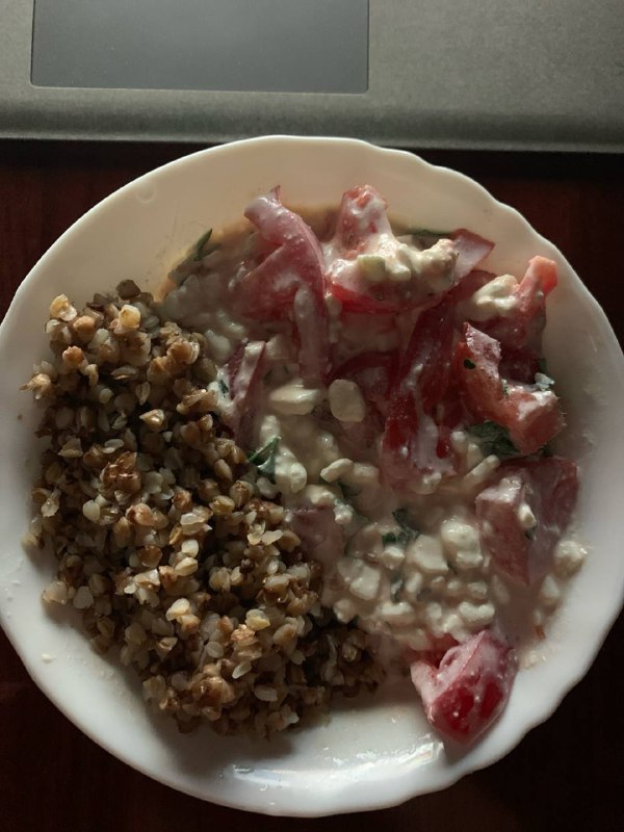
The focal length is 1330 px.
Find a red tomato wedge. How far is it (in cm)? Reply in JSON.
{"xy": [289, 282], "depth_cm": 39.8}
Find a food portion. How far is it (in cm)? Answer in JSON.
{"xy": [309, 469], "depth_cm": 40.3}
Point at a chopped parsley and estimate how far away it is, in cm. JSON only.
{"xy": [494, 440], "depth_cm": 40.4}
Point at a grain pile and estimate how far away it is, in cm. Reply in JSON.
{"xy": [177, 530], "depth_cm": 38.4}
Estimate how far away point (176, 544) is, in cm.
38.5
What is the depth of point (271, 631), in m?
0.39
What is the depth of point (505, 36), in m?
0.45
